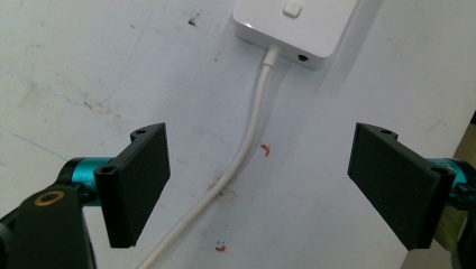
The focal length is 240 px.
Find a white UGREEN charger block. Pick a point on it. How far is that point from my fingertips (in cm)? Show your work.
Where the fingertips would meet: at (258, 150), depth ~ 11.4 cm
White UGREEN charger block: at (301, 25), depth ~ 19.0 cm
Ahead = object depth - fingertip depth = 19.0 - 11.4 = 7.6 cm
Right of the fingertips ~ 4.0 cm
Down from the fingertips ~ -9.3 cm
Straight-line distance = sqrt(ahead**2 + right**2 + down**2) = sqrt(7.6**2 + 4.0**2 + (-9.3)**2) = 12.7 cm
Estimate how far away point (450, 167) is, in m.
0.079
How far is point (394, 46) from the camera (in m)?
0.212
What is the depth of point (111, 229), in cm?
7.3
